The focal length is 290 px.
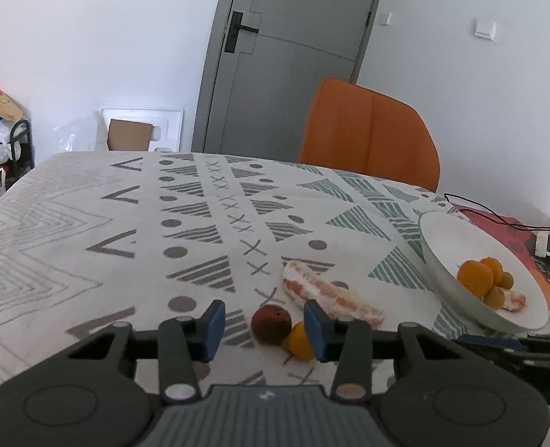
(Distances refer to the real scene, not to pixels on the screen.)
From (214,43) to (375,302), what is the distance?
1493 mm

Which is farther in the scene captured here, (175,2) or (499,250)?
(175,2)

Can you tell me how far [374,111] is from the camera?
755mm

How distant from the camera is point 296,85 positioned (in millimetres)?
1520

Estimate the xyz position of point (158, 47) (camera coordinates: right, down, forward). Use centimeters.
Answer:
(-58.4, -90.8, 120.1)

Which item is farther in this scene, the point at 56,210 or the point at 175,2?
the point at 175,2

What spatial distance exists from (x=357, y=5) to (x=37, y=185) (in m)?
1.803

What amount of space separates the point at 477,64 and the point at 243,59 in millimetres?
1130

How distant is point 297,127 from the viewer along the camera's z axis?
1.661 m

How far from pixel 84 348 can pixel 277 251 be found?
0.187 m

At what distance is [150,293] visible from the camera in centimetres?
17.8

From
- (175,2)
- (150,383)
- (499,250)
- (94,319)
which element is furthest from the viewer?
(175,2)

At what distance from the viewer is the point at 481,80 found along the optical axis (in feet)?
2.629

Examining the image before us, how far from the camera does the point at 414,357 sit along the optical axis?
70mm

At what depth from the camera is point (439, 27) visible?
943 millimetres

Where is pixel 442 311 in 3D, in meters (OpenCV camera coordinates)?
(0.157, 0.080, 0.230)

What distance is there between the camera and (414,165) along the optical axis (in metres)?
0.784

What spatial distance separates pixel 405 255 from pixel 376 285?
82 millimetres

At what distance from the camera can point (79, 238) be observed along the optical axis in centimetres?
20.2

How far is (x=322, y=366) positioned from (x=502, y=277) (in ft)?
0.920

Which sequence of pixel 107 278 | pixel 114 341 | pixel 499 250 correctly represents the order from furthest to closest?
pixel 499 250
pixel 107 278
pixel 114 341

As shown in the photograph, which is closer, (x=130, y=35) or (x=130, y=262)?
(x=130, y=262)

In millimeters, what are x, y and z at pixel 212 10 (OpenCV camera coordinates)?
(-304, -1090, 1170)
